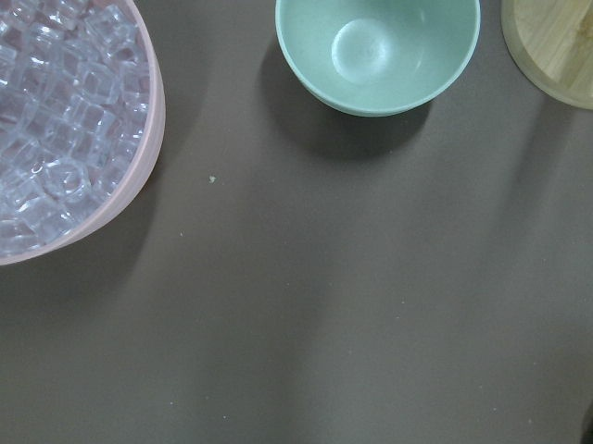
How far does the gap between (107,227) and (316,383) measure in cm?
20.1

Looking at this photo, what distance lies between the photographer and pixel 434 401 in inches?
12.47

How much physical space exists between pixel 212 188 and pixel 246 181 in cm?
2.7

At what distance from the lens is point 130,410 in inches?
12.68

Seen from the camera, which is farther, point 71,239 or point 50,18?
point 50,18

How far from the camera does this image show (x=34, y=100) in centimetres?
29.6

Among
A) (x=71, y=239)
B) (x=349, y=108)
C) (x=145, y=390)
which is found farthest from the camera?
(x=145, y=390)

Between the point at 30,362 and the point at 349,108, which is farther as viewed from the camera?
the point at 30,362

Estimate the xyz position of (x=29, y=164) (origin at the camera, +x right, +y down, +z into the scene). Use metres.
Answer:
(-0.182, -0.038, 0.290)

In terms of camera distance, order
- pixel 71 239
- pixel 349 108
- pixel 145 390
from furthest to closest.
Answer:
pixel 145 390 > pixel 349 108 > pixel 71 239

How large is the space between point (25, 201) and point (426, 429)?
31.8 centimetres

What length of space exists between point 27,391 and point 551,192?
1.403 ft

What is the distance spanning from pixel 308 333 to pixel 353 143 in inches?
5.90

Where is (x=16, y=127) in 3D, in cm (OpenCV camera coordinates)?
(-19.5, -6.5, 29.6)

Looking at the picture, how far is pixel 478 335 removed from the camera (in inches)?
12.58

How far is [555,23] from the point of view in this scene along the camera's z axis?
0.326 meters

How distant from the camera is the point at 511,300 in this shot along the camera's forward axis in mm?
321

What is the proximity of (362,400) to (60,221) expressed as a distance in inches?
9.46

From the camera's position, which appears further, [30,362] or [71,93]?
[30,362]

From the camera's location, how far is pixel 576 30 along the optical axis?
1.066 feet

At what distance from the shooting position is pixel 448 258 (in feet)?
1.064

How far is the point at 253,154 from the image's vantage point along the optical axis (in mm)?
334

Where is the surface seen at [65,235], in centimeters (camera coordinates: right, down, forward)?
(-13.0, 0.8, 23.9)
